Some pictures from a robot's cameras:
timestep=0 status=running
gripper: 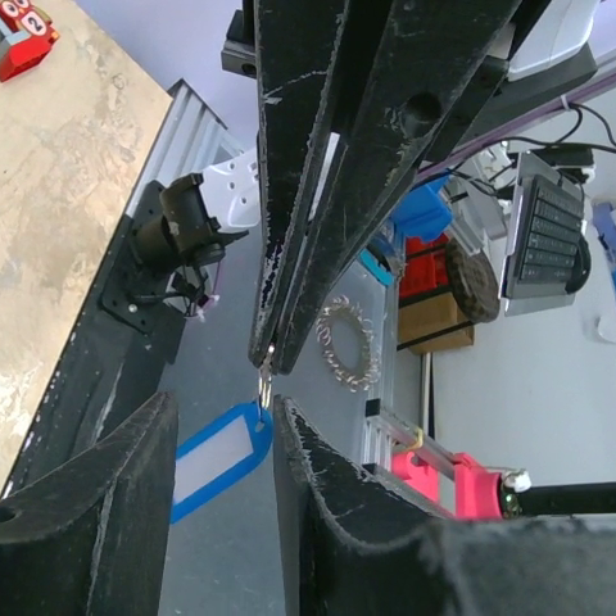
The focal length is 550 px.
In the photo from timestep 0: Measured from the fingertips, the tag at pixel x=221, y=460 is 0.7 inches away.
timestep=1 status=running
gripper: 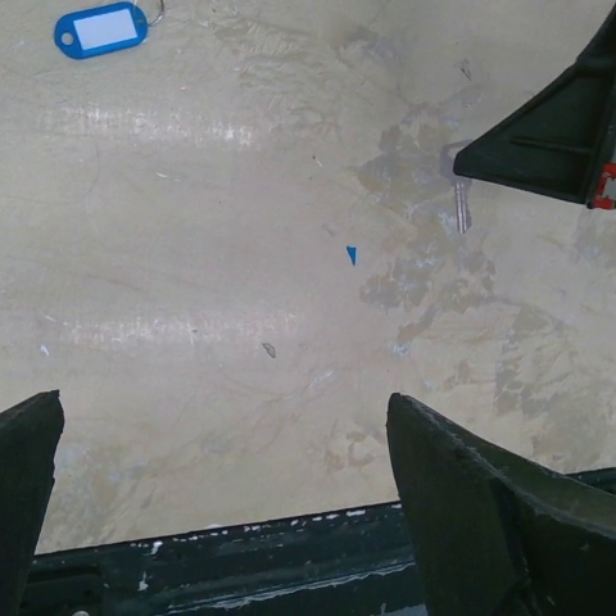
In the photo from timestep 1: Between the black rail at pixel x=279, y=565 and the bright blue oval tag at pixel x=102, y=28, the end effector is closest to the bright blue oval tag.
